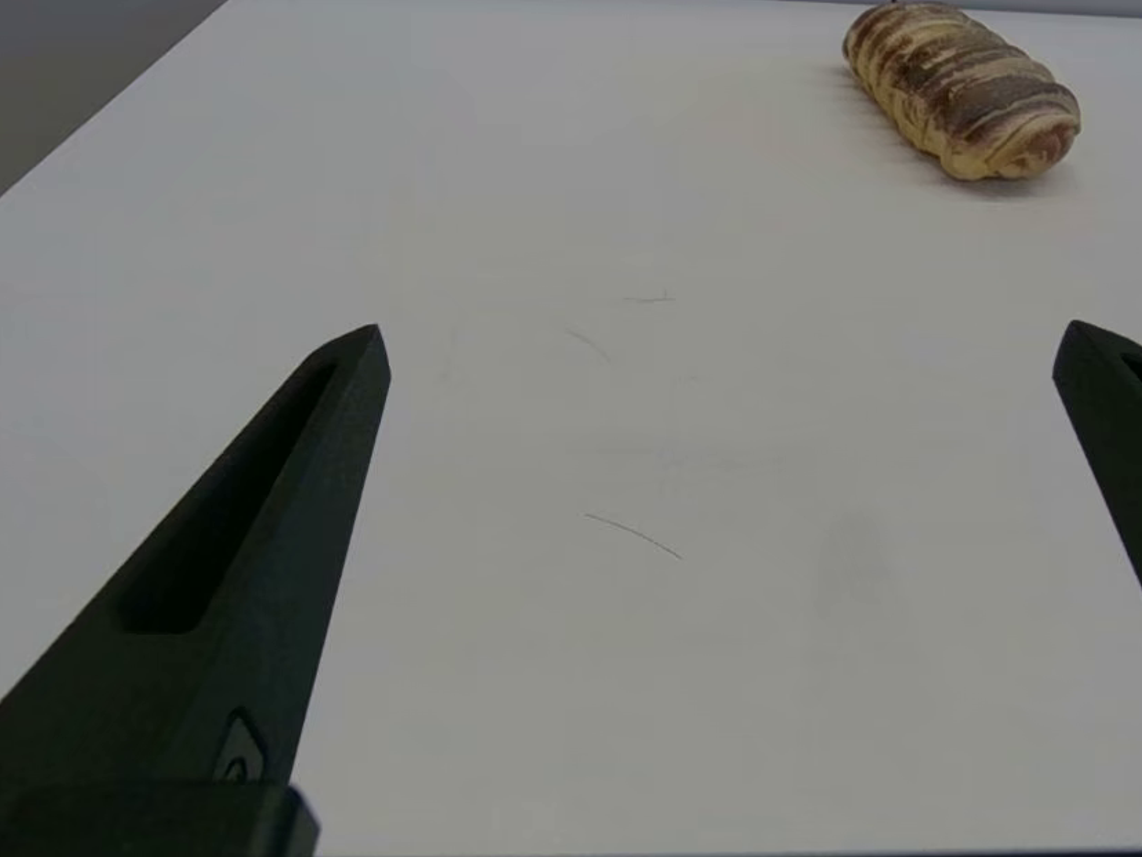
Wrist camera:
Q1. need width of the long bread
Use cm. Answer in JSON.
A1. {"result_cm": 6.6}

